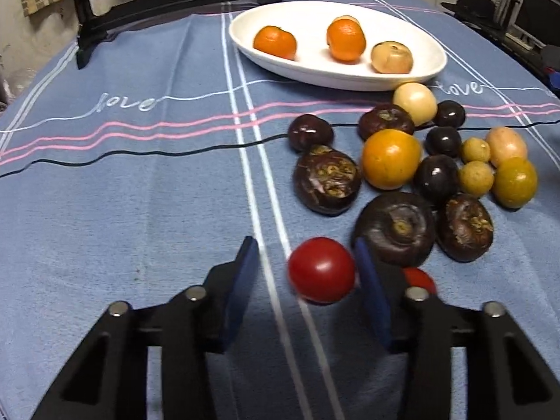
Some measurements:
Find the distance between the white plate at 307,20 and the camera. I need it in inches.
13.5 inches

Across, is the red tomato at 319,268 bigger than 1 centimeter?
yes

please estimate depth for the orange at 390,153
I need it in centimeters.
15.2 centimeters

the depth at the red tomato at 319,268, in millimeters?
110 millimeters

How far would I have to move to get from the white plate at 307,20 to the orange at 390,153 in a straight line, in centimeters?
28.6 centimeters

